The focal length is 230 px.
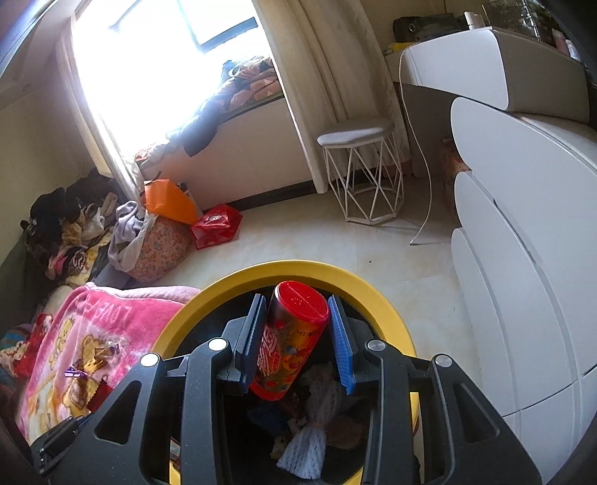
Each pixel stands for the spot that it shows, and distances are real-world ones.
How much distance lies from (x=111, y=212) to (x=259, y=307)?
194.5 centimetres

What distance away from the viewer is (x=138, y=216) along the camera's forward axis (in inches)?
50.23

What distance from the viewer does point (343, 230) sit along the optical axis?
3.565ft

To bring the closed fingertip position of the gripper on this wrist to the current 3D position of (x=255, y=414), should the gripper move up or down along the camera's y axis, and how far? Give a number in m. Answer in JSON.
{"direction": "down", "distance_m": 0.227}

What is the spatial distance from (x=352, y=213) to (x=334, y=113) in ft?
1.708

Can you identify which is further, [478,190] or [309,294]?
[478,190]

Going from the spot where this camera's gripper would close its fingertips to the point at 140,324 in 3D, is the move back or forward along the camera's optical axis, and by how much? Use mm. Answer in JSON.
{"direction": "forward", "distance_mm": 158}

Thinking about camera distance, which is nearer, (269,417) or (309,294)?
(309,294)

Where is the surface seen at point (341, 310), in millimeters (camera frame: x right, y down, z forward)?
(21, 31, 104)

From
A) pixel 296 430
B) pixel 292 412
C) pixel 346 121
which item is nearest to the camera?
pixel 296 430

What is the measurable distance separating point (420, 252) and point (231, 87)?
129.8 cm

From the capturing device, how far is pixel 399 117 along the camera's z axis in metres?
0.946

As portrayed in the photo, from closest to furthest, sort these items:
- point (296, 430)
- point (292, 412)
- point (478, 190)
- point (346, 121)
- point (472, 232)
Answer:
point (296, 430), point (292, 412), point (478, 190), point (472, 232), point (346, 121)

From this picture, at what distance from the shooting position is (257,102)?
1.087 metres

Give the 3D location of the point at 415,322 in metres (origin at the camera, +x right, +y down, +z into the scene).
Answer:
(0.368, 0.240, 0.616)

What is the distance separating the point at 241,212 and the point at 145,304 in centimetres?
136.4

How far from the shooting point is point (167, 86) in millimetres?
1361

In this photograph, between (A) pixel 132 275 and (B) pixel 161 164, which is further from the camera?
(B) pixel 161 164

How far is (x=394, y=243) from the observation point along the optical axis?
2.957 feet

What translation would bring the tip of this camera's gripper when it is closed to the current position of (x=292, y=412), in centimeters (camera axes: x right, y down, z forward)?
(-0.8, 21.3, 14.7)

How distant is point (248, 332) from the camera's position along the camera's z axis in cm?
8.7

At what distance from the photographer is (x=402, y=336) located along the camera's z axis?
142 millimetres

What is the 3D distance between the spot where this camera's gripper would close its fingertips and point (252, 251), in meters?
1.132

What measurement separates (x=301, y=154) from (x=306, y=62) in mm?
566

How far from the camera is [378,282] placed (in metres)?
0.791

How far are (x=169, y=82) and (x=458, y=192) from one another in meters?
2.118

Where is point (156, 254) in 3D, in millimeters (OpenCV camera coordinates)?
(-910, 65, 1288)
